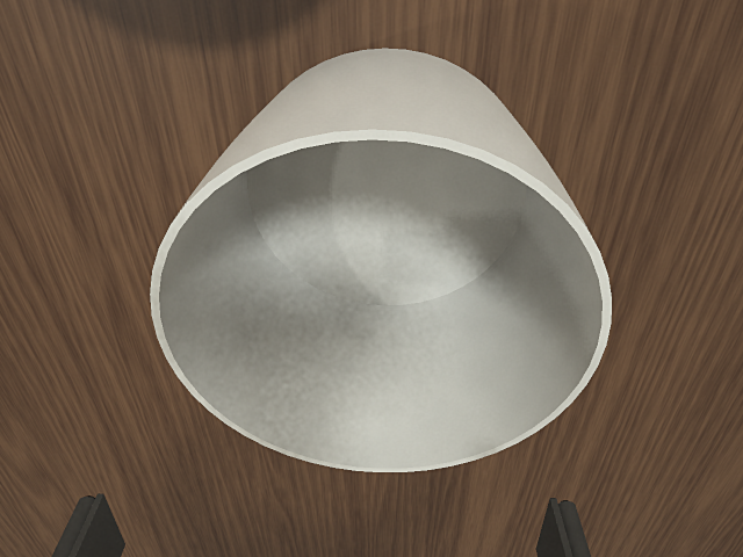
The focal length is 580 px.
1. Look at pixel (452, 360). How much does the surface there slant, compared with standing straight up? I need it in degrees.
6
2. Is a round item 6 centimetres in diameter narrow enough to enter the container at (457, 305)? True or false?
True.
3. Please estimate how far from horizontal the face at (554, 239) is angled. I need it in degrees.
84
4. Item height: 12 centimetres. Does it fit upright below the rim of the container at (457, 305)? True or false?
False.
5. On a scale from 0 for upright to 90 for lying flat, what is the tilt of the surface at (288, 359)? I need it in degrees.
6
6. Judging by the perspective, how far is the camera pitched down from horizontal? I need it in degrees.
52
